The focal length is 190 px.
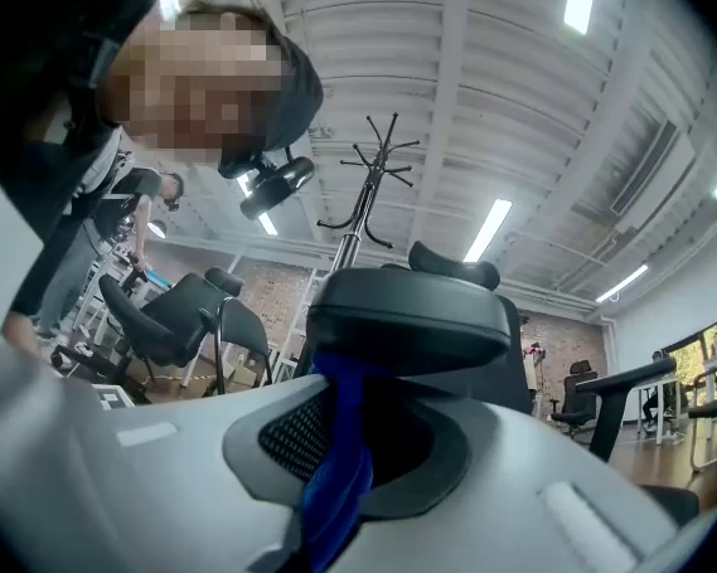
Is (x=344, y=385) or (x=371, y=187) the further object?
(x=371, y=187)

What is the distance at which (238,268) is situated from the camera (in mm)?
3063

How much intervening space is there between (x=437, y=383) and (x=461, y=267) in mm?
370

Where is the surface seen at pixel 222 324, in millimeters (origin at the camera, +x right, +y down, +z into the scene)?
(-435, 123, 524)

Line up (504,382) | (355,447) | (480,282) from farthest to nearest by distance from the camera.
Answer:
(480,282), (504,382), (355,447)

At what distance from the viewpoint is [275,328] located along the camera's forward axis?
2549mm

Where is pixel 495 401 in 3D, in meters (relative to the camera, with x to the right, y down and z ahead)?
(0.314, 0.262, 0.342)

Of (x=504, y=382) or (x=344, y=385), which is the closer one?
(x=344, y=385)

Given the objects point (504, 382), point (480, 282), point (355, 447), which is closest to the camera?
point (355, 447)

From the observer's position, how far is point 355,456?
0.092 m

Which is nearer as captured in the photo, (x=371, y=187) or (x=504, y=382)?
(x=504, y=382)

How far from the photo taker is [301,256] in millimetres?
3150

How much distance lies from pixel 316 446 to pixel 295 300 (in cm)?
285.2

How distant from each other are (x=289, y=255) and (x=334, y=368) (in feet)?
10.923

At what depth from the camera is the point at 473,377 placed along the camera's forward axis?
382 mm

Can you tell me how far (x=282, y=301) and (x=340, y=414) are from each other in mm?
2908

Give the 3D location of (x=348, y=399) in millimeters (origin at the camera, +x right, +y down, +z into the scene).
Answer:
(-5, 62, 95)

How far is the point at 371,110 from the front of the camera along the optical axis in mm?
1513

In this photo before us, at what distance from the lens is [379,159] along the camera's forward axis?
0.654 meters

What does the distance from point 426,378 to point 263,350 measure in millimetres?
730

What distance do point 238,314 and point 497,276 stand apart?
0.930m

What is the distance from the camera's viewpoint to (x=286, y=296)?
2.805m

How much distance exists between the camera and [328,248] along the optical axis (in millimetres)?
2883
